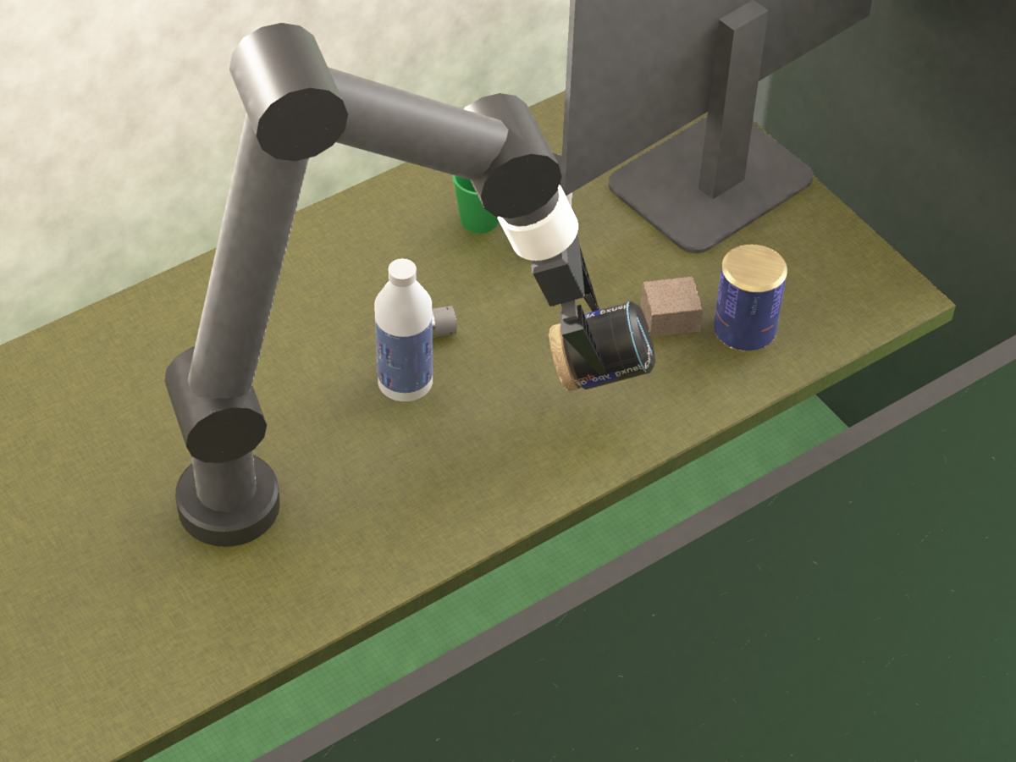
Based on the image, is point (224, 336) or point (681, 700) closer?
point (681, 700)

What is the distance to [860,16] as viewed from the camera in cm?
266.6

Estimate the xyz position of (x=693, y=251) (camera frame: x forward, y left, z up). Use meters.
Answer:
(2.591, -0.225, 0.156)

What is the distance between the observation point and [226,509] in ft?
7.49

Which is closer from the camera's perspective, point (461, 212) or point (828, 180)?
point (461, 212)

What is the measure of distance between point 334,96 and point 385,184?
0.78 m

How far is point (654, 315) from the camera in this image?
8.123 ft

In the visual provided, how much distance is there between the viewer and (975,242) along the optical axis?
2.75m

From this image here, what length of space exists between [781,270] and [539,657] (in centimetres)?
88.5

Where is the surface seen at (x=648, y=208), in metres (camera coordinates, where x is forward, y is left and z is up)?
(2.629, -0.173, 0.211)

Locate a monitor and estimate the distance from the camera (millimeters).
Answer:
[674,82], 2469 millimeters

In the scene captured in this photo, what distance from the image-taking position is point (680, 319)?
8.166 ft

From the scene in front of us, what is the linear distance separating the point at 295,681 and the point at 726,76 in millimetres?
1024

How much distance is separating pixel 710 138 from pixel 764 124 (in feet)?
1.61

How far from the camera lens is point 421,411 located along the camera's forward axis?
7.961 ft

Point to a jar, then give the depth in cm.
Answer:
[613, 345], 230.5 cm

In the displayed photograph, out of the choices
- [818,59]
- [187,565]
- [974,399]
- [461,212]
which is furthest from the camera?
[818,59]

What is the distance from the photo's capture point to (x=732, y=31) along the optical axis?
96.00 inches

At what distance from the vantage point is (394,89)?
1987mm
